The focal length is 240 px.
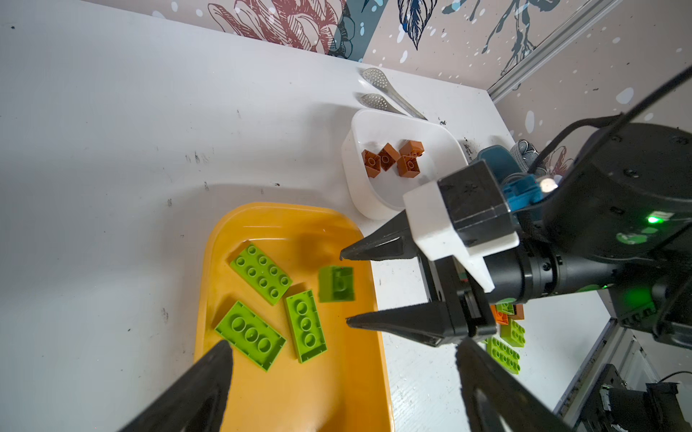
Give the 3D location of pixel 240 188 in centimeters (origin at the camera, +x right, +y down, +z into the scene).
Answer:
(-13.0, -2.6, 30.5)

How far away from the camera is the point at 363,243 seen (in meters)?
0.218

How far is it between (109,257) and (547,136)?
3.359 feet

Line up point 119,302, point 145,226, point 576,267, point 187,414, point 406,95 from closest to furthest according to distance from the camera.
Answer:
point 187,414 < point 576,267 < point 119,302 < point 145,226 < point 406,95

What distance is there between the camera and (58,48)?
0.884 ft

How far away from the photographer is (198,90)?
329 millimetres

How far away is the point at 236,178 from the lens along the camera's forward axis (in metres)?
0.307

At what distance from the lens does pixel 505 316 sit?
424mm

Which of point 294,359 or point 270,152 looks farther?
point 270,152

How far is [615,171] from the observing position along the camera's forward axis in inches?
5.03

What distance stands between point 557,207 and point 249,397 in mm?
293

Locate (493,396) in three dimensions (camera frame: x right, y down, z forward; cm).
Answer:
(4.5, 5.2, 7.3)

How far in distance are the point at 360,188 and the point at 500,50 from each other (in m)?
0.676

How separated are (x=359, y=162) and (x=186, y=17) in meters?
0.334

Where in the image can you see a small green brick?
(335, 283)

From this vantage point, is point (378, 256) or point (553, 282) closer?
point (553, 282)

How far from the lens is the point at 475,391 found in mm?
83

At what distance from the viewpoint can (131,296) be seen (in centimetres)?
21.9
